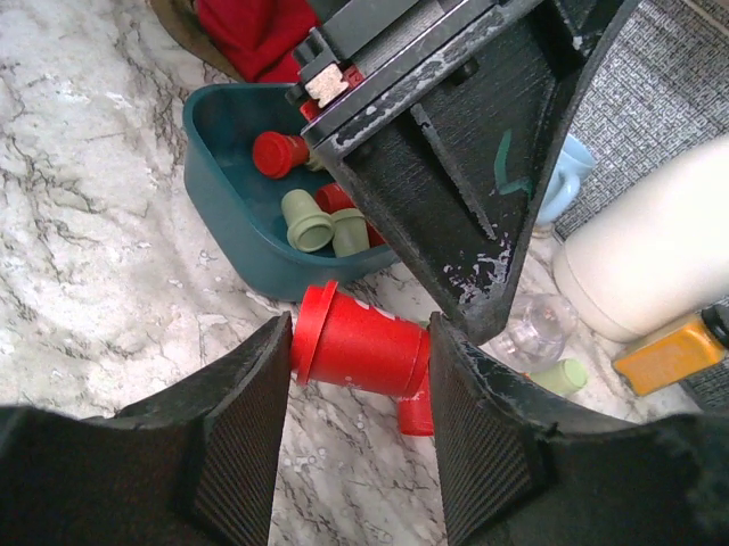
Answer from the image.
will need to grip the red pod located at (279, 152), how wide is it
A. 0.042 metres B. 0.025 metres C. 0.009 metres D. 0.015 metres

A. 0.042 metres

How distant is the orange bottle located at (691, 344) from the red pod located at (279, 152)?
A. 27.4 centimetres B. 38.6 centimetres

B. 38.6 centimetres

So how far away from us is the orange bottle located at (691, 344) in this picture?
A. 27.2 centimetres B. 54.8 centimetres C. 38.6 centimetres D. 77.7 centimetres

C. 38.6 centimetres

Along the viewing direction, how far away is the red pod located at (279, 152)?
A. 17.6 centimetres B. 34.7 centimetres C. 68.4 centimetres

B. 34.7 centimetres

